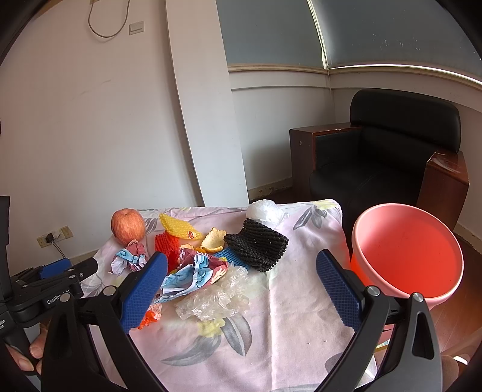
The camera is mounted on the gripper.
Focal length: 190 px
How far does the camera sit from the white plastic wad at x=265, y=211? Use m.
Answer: Close to 0.312 metres.
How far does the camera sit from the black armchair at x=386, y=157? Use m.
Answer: Close to 0.806 metres.
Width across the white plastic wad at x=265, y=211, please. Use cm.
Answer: That'd be about 4.4 centimetres.
